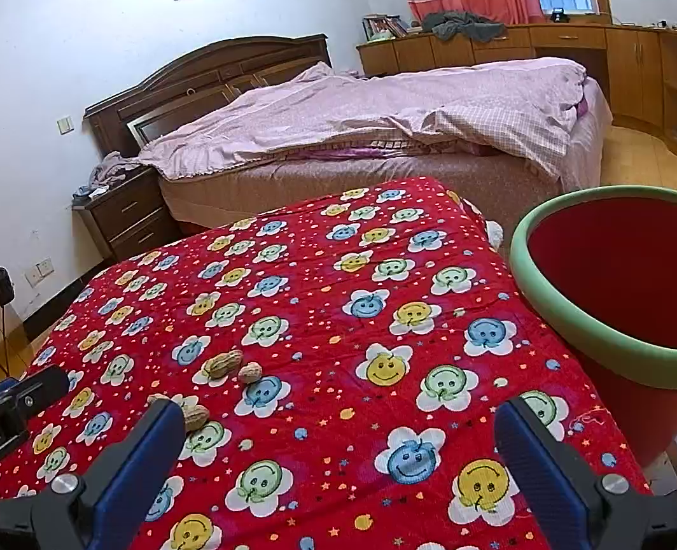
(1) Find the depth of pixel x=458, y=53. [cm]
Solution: 280.2 cm.
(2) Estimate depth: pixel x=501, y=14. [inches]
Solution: 101.3 in.
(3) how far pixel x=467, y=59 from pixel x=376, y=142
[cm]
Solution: 243.4 cm.
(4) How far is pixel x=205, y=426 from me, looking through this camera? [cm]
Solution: 24.6 cm.
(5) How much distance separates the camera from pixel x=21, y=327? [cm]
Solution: 160.3 cm.
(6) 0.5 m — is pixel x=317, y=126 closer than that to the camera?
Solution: No.
